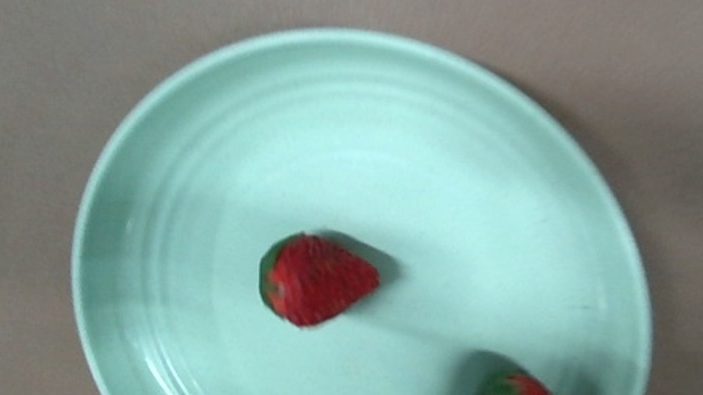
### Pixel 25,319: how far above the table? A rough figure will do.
0in

